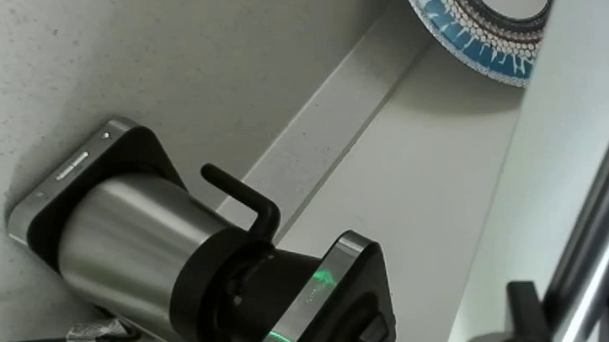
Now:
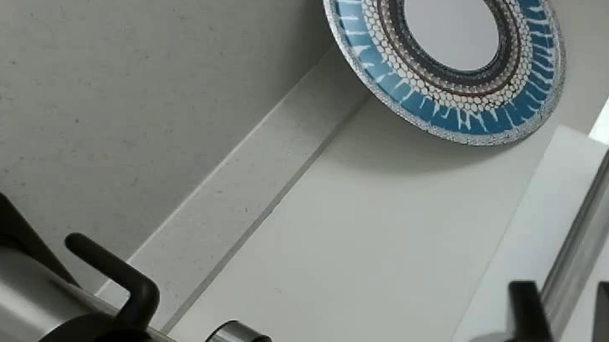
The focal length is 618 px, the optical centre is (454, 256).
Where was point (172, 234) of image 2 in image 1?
[266, 170]
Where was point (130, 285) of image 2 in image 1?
[258, 207]
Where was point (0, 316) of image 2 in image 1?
[163, 229]
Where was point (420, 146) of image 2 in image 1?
[480, 90]
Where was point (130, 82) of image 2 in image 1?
[238, 35]
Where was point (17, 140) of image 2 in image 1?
[157, 86]
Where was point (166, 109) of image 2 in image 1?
[263, 58]
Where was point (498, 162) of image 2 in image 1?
hidden
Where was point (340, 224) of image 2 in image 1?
[410, 161]
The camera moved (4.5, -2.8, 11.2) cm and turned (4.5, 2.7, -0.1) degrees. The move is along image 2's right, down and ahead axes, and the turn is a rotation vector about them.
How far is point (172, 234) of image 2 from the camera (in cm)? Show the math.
In image 1: (266, 170)
Lens distortion: small
Without the rotation = (266, 170) rotated by (-4.5, -2.7, 0.1) degrees = (235, 218)
Shift in x = 235 - 172 = 63 px
Pixels from centre = 235 - 454 = -219 px
Depth = (focal length · move right - pixels from centre · move ahead) / shift = (618 · 4.5 - (-219) · 11.2) / 63 = (2781 - (-2452.8)) / 63 = 5233.8 / 63 = 83.1 cm
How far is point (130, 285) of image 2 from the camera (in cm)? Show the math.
In image 1: (258, 207)
Lens distortion: small
Without the rotation = (258, 207) rotated by (-4.5, -2.7, 0.1) degrees = (226, 255)
Shift in x = 226 - 130 = 96 px
Pixels from centre = 226 - 454 = -228 px
Depth = (focal length · move right - pixels from centre · move ahead) / shift = (618 · 4.5 - (-228) · 11.2) / 96 = (2781 - (-2553.6)) / 96 = 5334.6 / 96 = 55.6 cm
